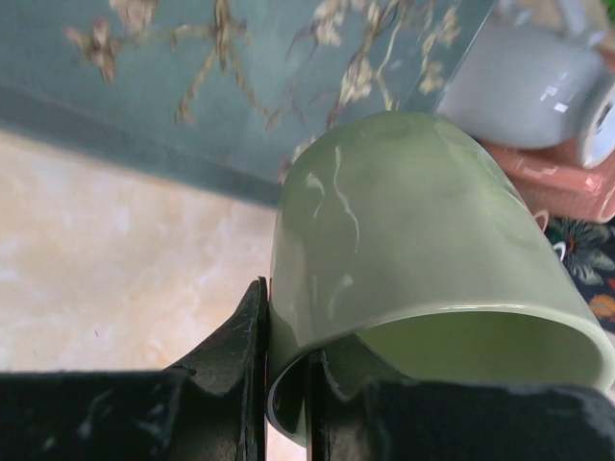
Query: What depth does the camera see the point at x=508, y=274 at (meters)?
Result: 0.088 m
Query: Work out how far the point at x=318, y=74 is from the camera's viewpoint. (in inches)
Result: 8.2 in
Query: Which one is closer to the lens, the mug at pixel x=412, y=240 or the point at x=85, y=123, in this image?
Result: the mug at pixel x=412, y=240
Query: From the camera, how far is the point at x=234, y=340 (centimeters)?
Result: 9.0 cm
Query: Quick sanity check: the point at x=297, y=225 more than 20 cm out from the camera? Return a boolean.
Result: false
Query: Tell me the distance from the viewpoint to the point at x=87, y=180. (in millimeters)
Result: 170 mm
